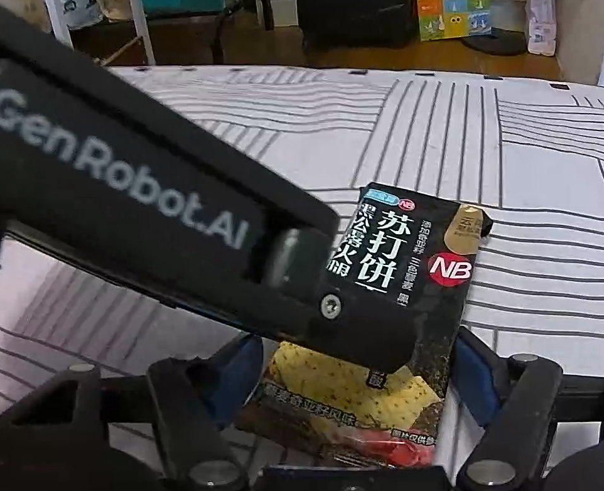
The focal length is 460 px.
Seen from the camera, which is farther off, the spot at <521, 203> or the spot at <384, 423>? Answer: The farther one is the spot at <521, 203>.
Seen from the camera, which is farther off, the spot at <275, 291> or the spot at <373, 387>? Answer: The farther one is the spot at <373, 387>.
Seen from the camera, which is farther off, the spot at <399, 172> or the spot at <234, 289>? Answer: The farther one is the spot at <399, 172>.
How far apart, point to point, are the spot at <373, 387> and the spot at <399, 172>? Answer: That's roughly 14.0 cm.
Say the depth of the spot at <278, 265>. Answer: 7.3 cm from the camera.
